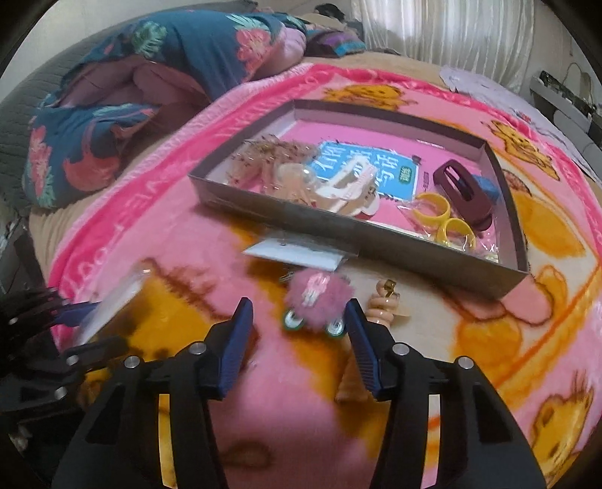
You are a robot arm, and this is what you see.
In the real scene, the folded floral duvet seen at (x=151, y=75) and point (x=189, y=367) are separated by 62cm, point to point.
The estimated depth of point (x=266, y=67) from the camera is 53cm.
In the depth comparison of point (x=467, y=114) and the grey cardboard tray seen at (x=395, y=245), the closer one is the grey cardboard tray seen at (x=395, y=245).
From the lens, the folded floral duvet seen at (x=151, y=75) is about 35cm away.
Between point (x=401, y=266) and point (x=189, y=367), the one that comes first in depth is point (x=189, y=367).
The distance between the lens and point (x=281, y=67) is 60cm.
